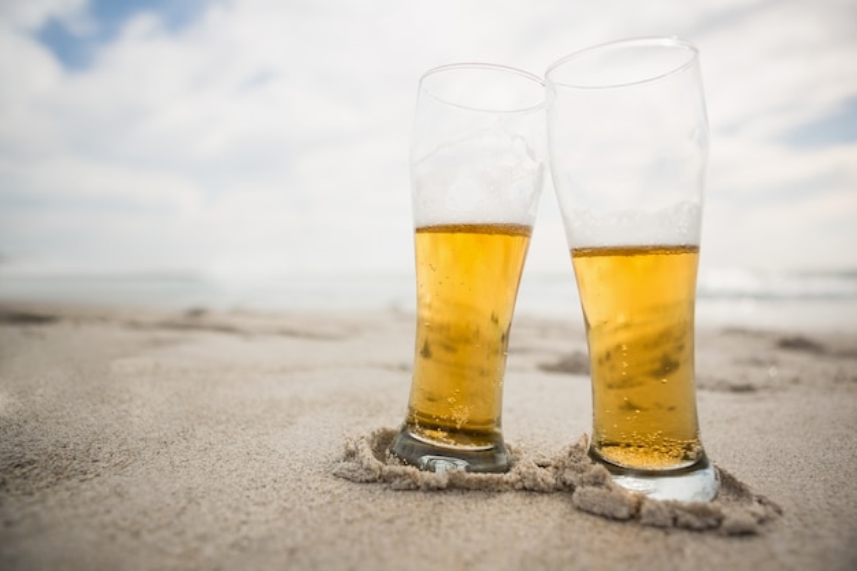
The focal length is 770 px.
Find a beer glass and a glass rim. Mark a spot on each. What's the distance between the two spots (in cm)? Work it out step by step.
Beer glass: pixel (637, 248), depth ≈ 36.4 cm
Glass rim: pixel (624, 45), depth ≈ 36.7 cm
Offset in the image plane ≈ 9.7 cm
Depth offset = 36.7 - 36.4 = 0.3 cm
Distance = sqrt(offset in the image plane^2 + depth offset^2) = sqrt(9.7^2 + 0.3^2) = 9.7 cm
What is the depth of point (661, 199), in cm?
36.4
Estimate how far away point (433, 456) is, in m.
0.392
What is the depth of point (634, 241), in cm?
36.4
